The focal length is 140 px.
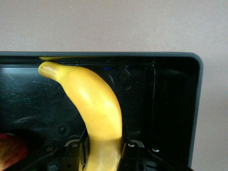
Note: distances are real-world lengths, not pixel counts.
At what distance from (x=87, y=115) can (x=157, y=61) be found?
0.440 ft

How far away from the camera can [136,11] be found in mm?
202

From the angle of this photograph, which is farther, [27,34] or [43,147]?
[27,34]

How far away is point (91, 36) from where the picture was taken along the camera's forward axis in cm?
20.7

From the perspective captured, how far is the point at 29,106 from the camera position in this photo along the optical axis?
0.220m

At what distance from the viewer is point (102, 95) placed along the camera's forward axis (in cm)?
12.7

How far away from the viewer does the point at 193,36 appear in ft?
0.693

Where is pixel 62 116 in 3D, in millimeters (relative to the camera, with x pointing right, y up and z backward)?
(-85, -48, -225)

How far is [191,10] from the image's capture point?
20.4 centimetres

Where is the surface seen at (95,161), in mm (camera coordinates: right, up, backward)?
(-19, -73, -134)

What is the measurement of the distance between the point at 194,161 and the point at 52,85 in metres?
0.282

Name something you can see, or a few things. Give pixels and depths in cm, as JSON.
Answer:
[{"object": "banana", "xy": [94, 107], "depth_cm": 12.5}]

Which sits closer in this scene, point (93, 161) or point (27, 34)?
point (93, 161)

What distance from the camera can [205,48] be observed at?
215 millimetres

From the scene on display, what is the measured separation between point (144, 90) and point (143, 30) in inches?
3.68

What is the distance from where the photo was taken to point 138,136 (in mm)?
235

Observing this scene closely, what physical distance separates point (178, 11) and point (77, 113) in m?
0.220

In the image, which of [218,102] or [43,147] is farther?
[218,102]
